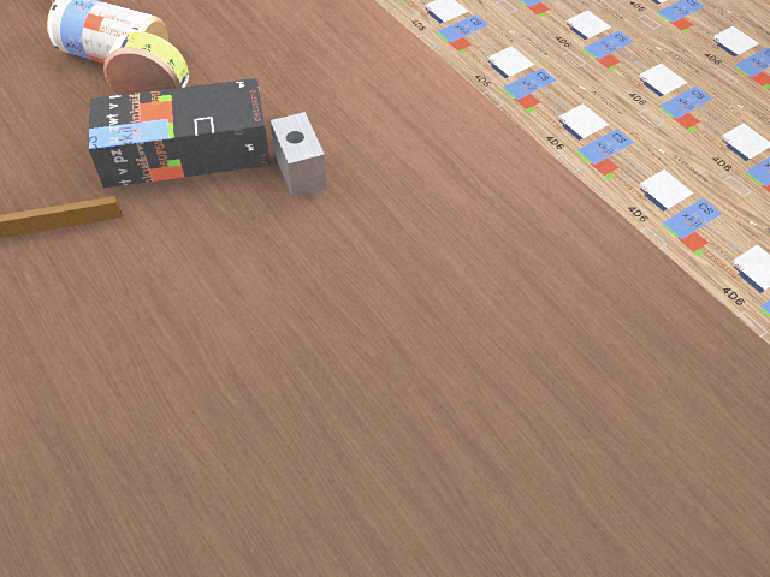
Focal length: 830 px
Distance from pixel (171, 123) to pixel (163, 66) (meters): 0.08 meters
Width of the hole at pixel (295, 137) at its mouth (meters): 0.02 meters
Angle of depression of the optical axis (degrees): 54°
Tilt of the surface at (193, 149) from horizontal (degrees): 90°
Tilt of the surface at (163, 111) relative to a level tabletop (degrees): 0°
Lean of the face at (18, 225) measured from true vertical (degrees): 1°
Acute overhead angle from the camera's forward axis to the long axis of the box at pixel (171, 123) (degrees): 79°
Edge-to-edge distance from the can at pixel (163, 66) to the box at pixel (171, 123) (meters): 0.02 meters
